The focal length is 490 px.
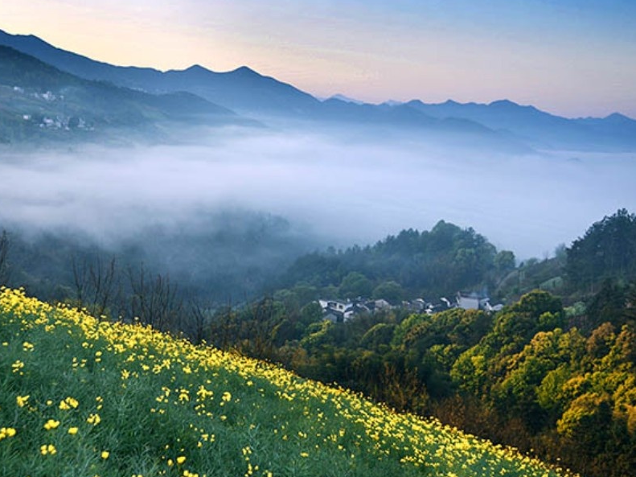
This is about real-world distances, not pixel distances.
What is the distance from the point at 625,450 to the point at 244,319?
1948 inches

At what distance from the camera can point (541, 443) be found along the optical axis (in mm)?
33631

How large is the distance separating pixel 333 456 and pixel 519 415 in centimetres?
5227

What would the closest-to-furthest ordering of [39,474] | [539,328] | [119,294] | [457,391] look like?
1. [39,474]
2. [119,294]
3. [457,391]
4. [539,328]

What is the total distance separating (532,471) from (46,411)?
1258 cm

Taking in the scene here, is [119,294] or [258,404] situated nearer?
[258,404]

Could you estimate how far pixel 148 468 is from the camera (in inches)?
181

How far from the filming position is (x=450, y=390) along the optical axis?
52.6m

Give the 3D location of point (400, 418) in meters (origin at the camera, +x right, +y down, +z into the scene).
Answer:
(2.33, 5.45, 15.16)

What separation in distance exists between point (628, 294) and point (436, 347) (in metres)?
25.6

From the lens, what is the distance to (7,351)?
6014 mm

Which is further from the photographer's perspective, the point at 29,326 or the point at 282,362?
the point at 282,362

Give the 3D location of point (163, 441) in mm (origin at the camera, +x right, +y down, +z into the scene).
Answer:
(-1862, 2450, 5523)

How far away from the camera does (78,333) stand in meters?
9.26

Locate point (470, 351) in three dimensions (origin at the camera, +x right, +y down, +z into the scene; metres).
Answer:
(18.91, 15.11, 68.35)

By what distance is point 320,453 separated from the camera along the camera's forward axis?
24.6ft

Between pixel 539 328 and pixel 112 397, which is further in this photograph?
pixel 539 328

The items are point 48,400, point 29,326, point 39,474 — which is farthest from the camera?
point 29,326

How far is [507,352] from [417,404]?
34.8 meters

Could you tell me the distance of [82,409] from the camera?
206 inches

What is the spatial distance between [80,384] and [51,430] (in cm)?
153

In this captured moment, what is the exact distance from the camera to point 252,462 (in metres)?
5.96

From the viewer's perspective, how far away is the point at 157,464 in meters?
4.89
